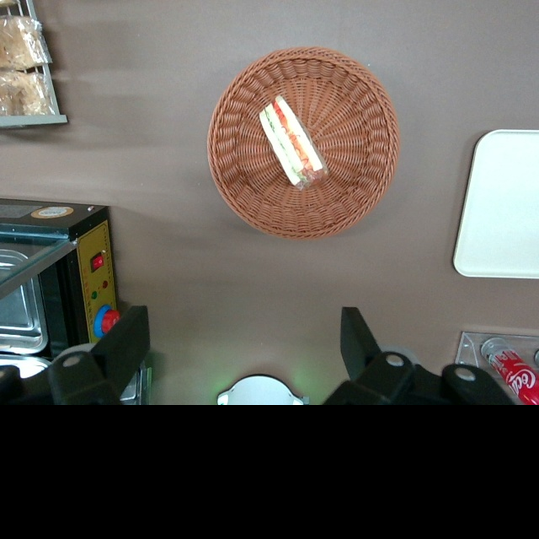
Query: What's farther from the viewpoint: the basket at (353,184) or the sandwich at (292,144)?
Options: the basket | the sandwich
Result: the basket
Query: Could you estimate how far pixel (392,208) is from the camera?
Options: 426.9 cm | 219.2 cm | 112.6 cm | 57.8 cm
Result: 57.8 cm
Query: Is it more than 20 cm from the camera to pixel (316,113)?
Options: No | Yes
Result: Yes
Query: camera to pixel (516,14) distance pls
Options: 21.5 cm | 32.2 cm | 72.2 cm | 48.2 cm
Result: 48.2 cm
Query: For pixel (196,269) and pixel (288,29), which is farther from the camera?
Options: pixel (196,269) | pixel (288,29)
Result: pixel (196,269)
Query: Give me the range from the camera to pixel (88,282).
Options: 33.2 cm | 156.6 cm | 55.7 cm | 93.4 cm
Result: 55.7 cm
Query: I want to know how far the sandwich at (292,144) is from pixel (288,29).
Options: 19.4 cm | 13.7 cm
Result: 19.4 cm
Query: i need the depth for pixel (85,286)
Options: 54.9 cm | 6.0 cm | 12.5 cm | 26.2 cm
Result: 54.9 cm
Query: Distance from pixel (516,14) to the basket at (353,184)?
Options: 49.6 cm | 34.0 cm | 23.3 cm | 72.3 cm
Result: 34.0 cm
